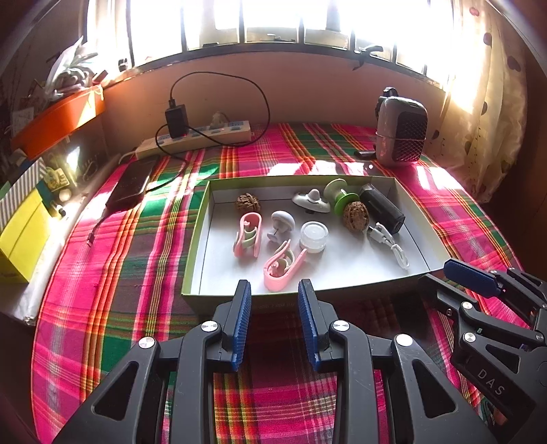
Operator: distance from camera to the shallow white tray at (201, 236) (centimetres)? Just the number. Answer 'not visible' if you can't see it.
Robot: 19
Operator: What is the distance between the camera and the black case at (382, 208) (centimetres)? Just the number. Answer 'not visible' if you can't see it.
Robot: 21
